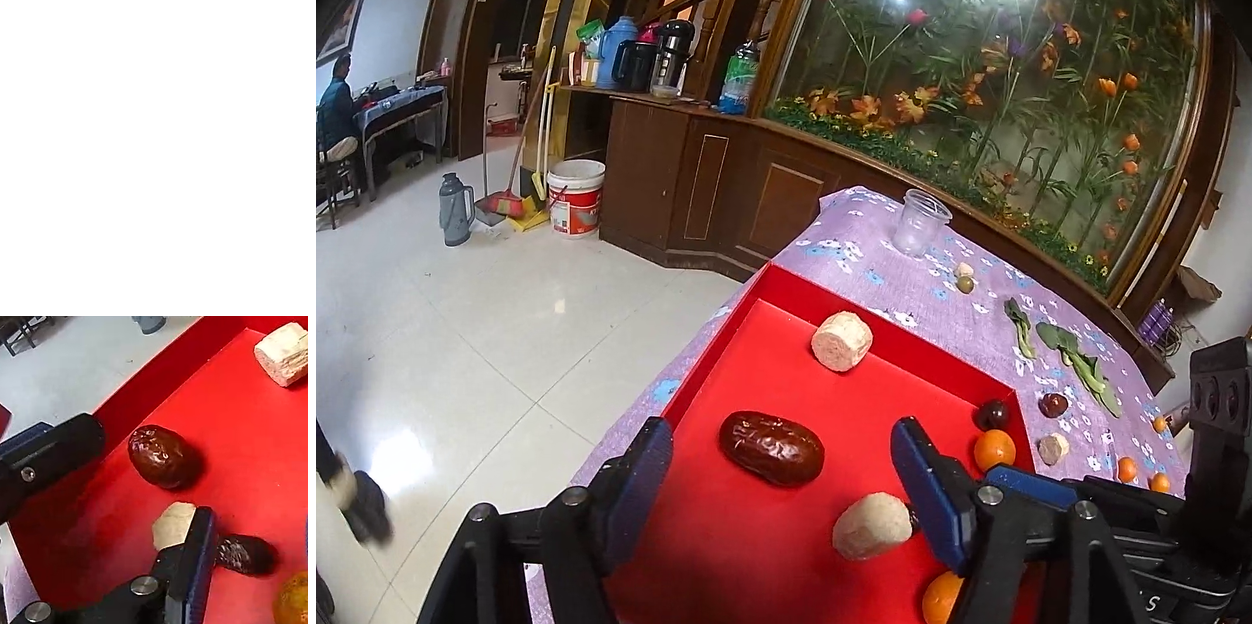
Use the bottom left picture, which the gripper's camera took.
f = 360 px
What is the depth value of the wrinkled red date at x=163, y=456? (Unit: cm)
It's roughly 19.9 centimeters from the lens.
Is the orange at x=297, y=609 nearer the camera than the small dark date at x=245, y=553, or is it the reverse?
The orange is closer.
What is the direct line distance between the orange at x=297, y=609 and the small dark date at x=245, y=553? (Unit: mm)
Roughly 38 millimeters in a straight line.
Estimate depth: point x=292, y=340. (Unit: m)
I'd estimate 0.190 meters.
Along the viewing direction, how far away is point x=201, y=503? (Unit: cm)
Its depth is about 19.9 centimeters.
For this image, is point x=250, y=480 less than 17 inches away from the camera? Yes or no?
Yes
